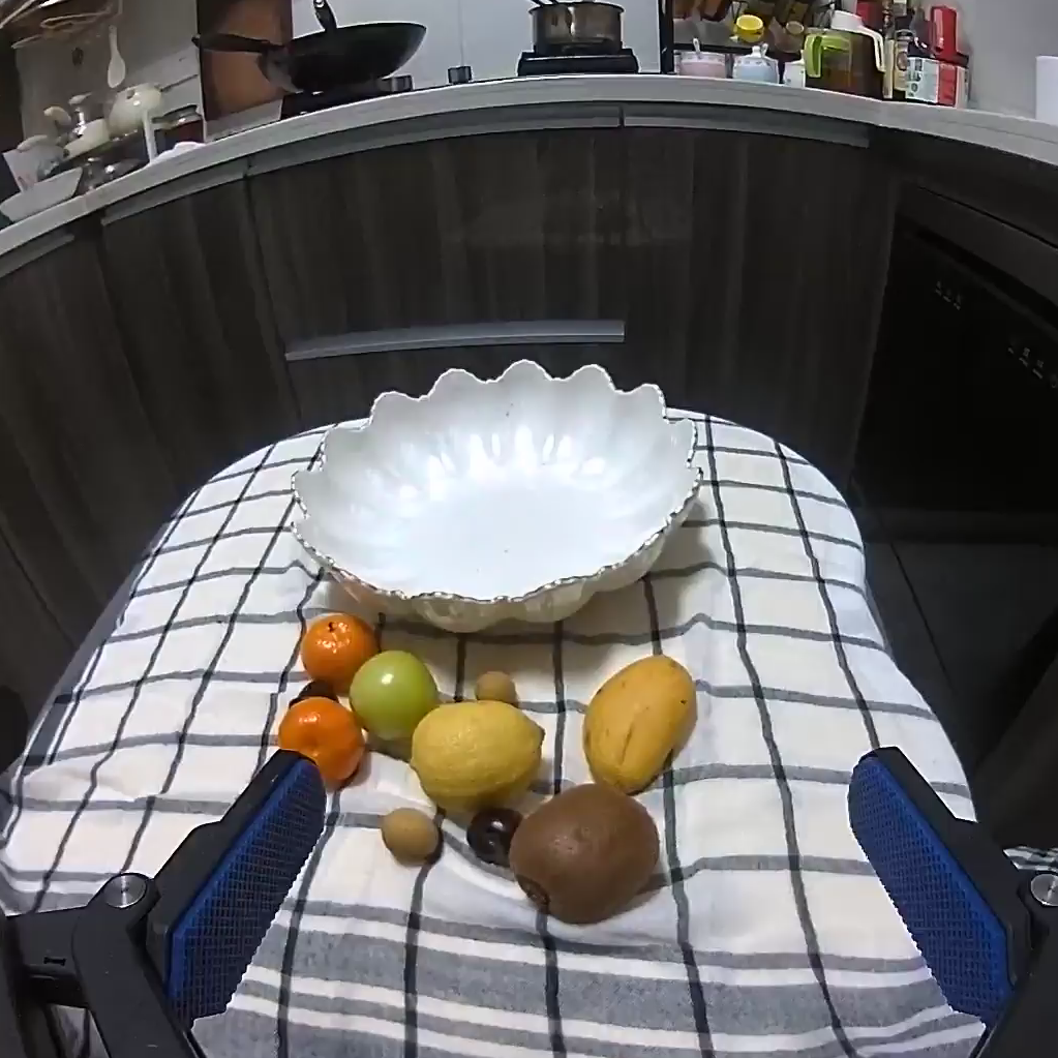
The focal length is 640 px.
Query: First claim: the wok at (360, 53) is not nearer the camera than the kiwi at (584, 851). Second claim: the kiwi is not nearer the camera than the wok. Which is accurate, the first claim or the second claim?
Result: the first claim
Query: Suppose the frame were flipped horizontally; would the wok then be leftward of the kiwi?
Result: no
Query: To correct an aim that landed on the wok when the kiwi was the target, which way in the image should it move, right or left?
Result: right
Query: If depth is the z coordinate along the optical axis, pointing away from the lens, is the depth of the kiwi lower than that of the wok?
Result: yes
